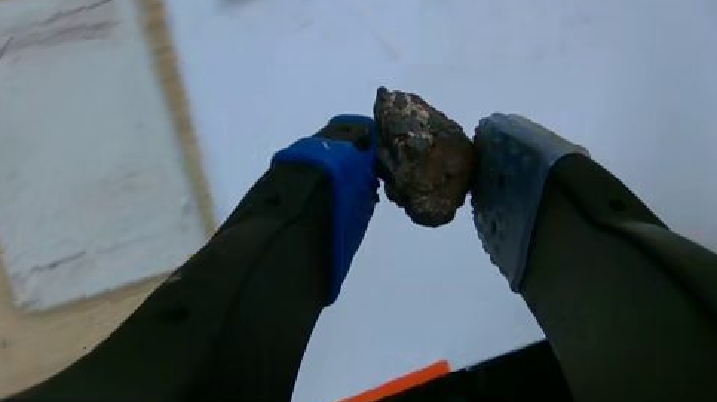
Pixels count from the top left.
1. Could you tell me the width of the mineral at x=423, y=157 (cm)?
2.2cm
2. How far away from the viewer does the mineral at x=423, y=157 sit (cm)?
12.6cm
